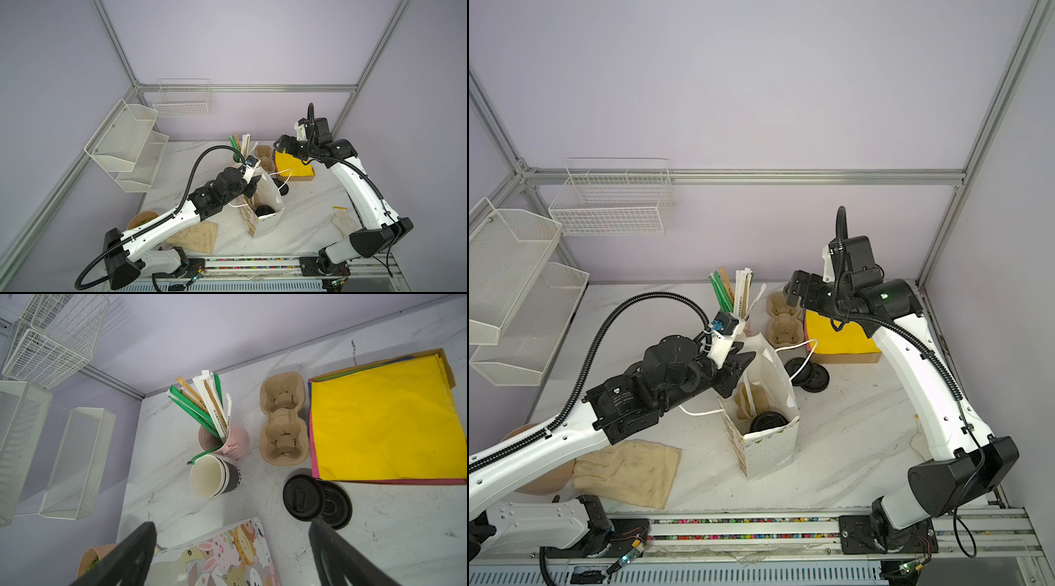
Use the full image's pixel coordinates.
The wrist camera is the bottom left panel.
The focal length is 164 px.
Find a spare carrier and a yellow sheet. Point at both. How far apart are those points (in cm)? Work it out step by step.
Spare carrier: pixel (284, 418), depth ≈ 37.7 cm
Yellow sheet: pixel (386, 420), depth ≈ 29.0 cm
Gap across the image ≈ 15.3 cm
Depth gap = 37.7 − 29.0 = 8.7 cm
Straight-line distance = √(gap across the image² + depth gap²) = √(15.3² + 8.7²) = 17.6 cm
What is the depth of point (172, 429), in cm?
63.7
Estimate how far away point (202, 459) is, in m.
0.379
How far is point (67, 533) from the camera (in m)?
0.557
